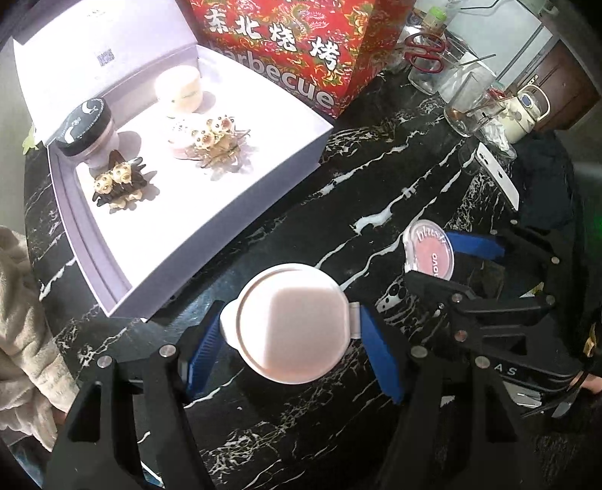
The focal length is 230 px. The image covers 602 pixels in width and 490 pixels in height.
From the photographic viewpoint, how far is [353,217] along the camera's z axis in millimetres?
223

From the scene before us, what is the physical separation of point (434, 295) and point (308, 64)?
0.249 meters

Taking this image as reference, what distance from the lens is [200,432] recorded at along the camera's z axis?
0.458 ft

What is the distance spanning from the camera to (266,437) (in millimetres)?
150

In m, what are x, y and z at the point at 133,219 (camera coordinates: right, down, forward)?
(-0.154, -0.023, 0.175)

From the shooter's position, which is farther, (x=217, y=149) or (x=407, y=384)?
(x=217, y=149)

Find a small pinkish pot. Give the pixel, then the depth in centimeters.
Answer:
(182, 136), 18.3 centimeters

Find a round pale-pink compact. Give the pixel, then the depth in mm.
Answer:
(292, 323), 108 mm

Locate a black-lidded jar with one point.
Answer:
[87,125]

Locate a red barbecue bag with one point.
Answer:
(286, 47)

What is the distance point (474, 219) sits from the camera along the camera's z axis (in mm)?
266

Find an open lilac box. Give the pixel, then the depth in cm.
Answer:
(210, 222), 13.9 cm

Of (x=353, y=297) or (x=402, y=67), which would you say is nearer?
(x=353, y=297)

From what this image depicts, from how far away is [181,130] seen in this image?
0.607ft

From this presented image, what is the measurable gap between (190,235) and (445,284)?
159mm

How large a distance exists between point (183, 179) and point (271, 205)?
0.089m

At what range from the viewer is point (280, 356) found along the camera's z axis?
4.01 inches

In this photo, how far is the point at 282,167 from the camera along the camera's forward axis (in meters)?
0.164

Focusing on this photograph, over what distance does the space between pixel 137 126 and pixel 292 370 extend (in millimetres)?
293

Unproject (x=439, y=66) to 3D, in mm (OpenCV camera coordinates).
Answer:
(232, -292, 248)

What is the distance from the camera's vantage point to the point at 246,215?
180 millimetres

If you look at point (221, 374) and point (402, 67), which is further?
point (402, 67)

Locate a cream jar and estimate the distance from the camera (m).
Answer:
[180,91], 0.178 m
